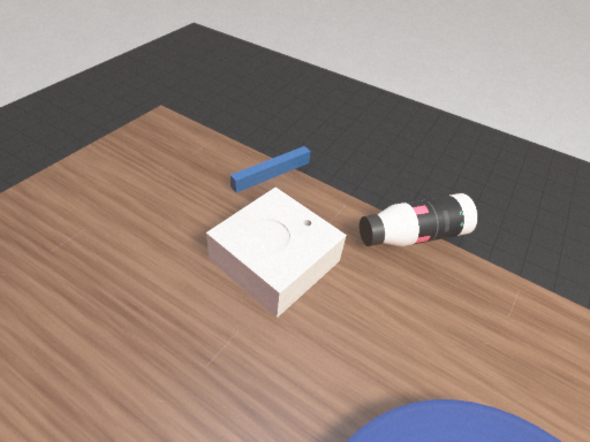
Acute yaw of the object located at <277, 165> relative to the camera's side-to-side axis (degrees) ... 37 degrees
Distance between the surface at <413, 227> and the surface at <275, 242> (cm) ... 13.2 cm
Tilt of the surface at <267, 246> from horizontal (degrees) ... 0 degrees
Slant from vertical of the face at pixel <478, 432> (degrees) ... 62 degrees
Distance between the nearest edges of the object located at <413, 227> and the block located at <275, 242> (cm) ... 2.9 cm
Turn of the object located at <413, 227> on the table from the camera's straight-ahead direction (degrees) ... 68 degrees
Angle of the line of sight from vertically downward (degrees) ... 44 degrees
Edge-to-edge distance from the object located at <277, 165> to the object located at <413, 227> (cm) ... 11.9 cm
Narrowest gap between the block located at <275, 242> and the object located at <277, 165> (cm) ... 4.9 cm
